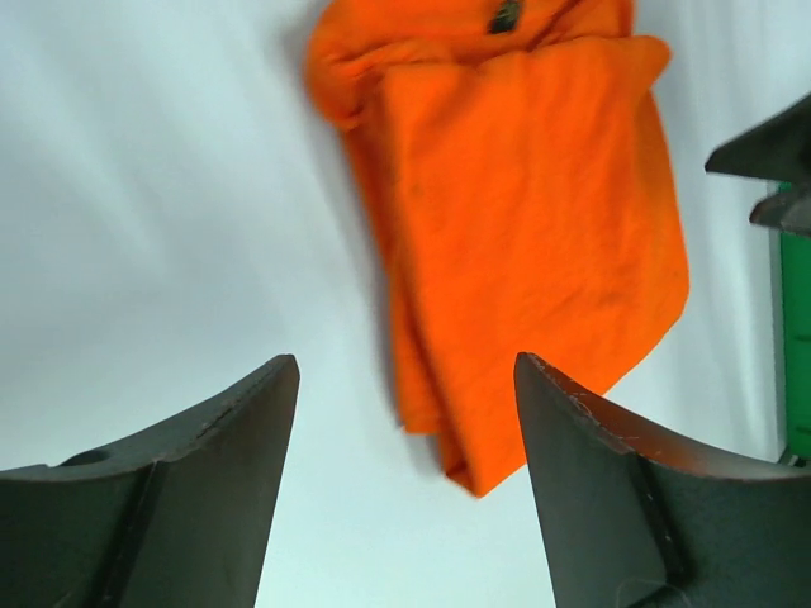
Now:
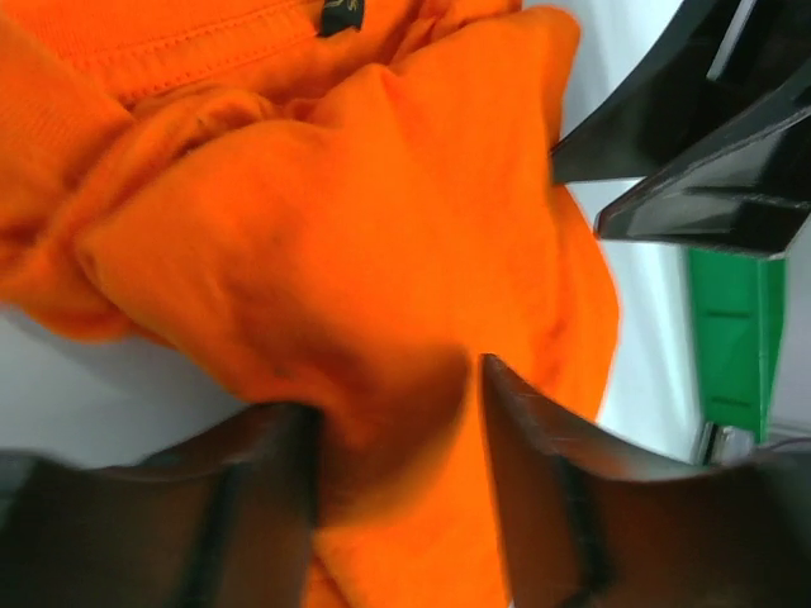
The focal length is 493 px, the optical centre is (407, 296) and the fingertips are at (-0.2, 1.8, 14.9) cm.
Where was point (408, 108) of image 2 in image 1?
[534, 78]
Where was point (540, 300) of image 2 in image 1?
[613, 239]
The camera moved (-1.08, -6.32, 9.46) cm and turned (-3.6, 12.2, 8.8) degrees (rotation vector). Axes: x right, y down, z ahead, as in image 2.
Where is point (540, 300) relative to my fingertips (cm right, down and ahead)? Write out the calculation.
In image 1: (613, 239)
Lens distortion: small
Without the rotation = (613, 239) rotated by (3.6, -12.2, -8.8) degrees = (487, 190)
Parallax in y = 190 - 300 = -110 px
Pixels from centre = 190 - 296 = -106 px
Depth = (focal length × move down - pixels from centre × move ahead) / parallax = (493 × (-6.32) - (-106) × 9.46) / (-110) = (-3115.76 - (-1002.76)) / (-110) = -2113 / (-110) = 19.2 cm
Right of the camera = (x - centre x) × depth / focal length = (540 - 407) × 19.2 / 493 = 5.2 cm
Down from the camera = (y - centre y) × depth / focal length = (300 - 296) × 19.2 / 493 = 0.2 cm
Offset = (right, down, depth) - fingertips = (5.2, 0.2, 19.2) - (-0.2, 1.8, 14.9) = (5.4, -1.6, 4.3) cm
Between the fingers? no
